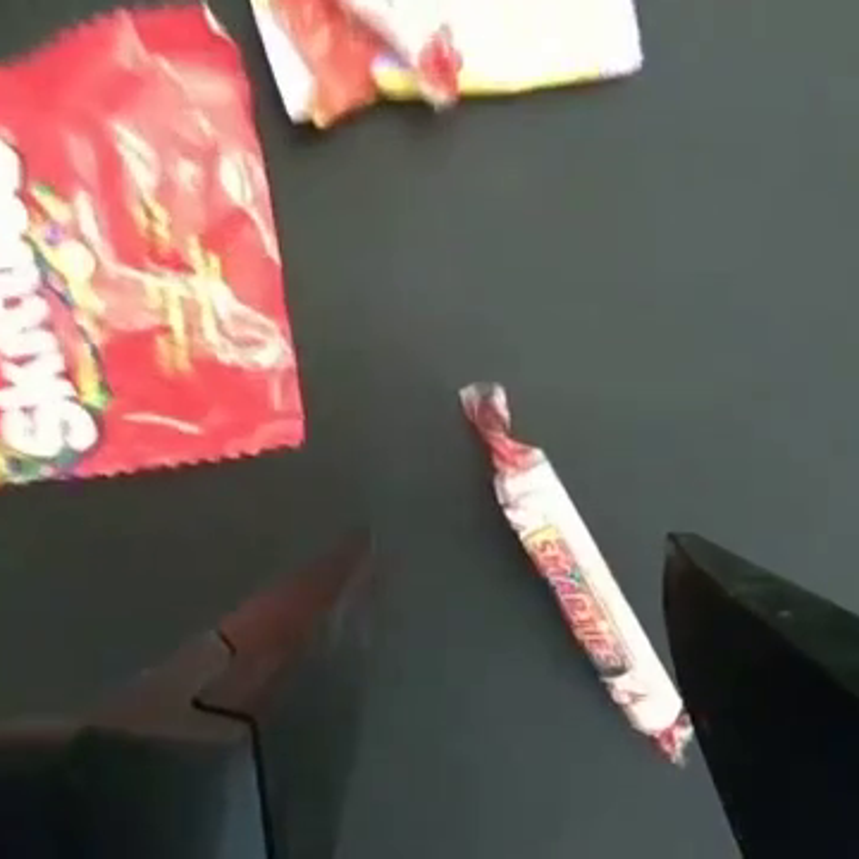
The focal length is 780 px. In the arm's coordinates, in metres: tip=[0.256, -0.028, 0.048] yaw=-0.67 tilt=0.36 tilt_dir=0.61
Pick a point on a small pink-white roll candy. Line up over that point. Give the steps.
Small pink-white roll candy: at (578, 566)
Where the gripper would land: (479, 518)
Gap right in the image: about 0.018 m
Gap up in the image: about -0.009 m
Image right, in the arm's axes = (cos(yaw), sin(yaw)) = (cos(-0.67), sin(-0.67)) = (0.784, -0.621)
Image up, in the arm's axes = (-sin(yaw), cos(yaw)) = (0.621, 0.784)
Move = gap right * image right + gap up * image up = 0.018 * (0.784, -0.621) + (-0.009) * (0.621, 0.784) = (0.009, -0.018) m
Target = tip + move = (0.256, -0.028) + (0.009, -0.018) = (0.265, -0.046) m
Distance to move = sqrt(0.009^2 + (-0.018)^2) = 0.02012 m
Lined up before moving (within 0.02 m)? 0.02012 >= 0.02, so no
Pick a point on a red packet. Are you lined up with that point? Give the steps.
Red packet: at (53, 239)
Where the gripper would land: (479, 518)
Gap right in the image: about -0.081 m
Gap up in the image: about 0.053 m
Image right, in the arm's axes = (cos(yaw), sin(yaw)) = (cos(-0.67), sin(-0.67)) = (0.784, -0.621)
Image up, in the arm's axes = (-sin(yaw), cos(yaw)) = (0.621, 0.784)
Move = gap right * image right + gap up * image up = -0.081 * (0.784, -0.621) + 0.053 * (0.621, 0.784) = (-0.031, 0.092) m
Target = tip + move = (0.256, -0.028) + (-0.031, 0.092) = (0.225, 0.064) m
Distance to move = sqrt((-0.031)^2 + 0.092^2) = 0.097 m
Lined up (within 0.02 m)? 0.097 >= 0.02, so no
